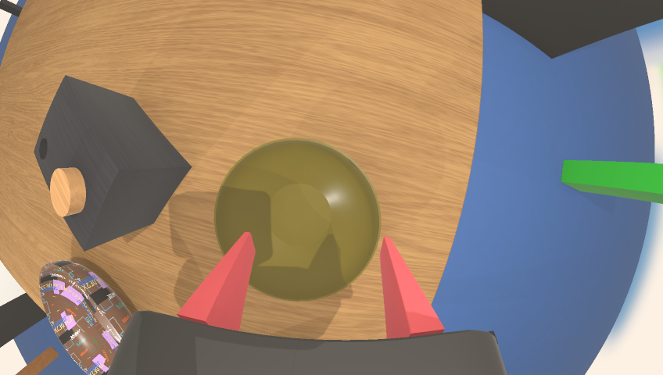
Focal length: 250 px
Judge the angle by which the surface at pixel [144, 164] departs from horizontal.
90°.
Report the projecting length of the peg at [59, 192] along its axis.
1 cm.
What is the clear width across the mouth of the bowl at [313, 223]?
9 cm.
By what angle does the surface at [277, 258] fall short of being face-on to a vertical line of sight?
38°.
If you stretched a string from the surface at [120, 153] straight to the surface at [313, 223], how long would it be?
12 cm.
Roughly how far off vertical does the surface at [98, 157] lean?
90°.
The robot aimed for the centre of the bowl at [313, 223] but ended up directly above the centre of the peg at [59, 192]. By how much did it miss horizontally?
12 cm.
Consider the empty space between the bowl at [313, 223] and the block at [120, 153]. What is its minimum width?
4 cm.
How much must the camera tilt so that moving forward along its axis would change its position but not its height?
84°.
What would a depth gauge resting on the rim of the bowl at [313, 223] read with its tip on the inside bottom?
3 cm.
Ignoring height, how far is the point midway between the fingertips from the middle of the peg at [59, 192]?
13 cm.
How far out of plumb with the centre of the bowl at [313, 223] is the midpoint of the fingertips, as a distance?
1 cm.
